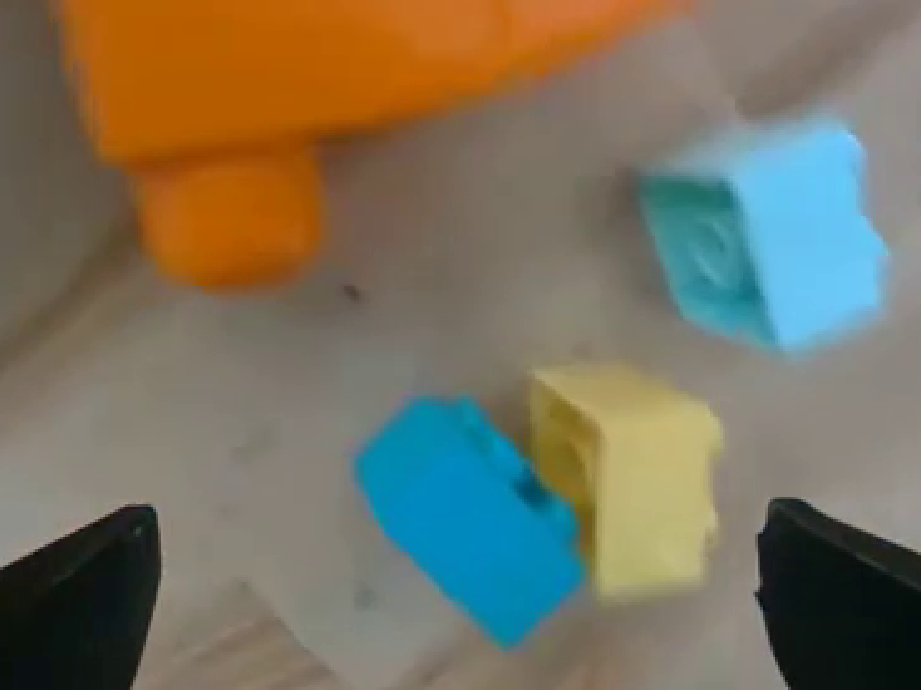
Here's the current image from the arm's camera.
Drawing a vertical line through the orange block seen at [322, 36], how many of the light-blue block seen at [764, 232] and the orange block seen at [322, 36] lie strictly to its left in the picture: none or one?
none
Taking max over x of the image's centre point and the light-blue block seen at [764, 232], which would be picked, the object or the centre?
the object
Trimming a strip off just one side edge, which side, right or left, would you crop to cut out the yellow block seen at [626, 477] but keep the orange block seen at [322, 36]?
right
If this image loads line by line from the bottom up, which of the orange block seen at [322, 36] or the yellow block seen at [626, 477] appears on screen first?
the yellow block
